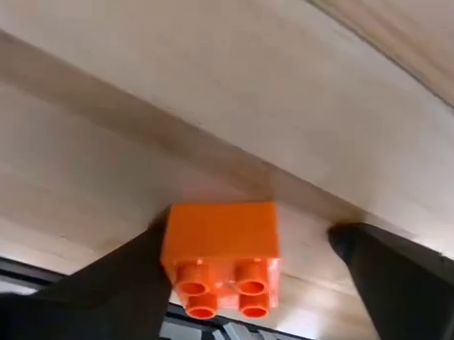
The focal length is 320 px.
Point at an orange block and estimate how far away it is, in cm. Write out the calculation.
Position in the image: (221, 255)
Edges: (161, 261), (280, 259)
Span in pixels = √((280 - 161)² + (261 - 259)²) = 119 px
Real span ≈ 2.9 cm
Distance from the camera = focal length · real span / span in pixels = 320 · 2.9 / 119 = 7.8 cm
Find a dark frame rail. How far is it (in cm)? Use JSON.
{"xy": [6, 258], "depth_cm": 10.4}
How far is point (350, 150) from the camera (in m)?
0.074
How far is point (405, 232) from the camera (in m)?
0.098
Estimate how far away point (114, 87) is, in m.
0.061
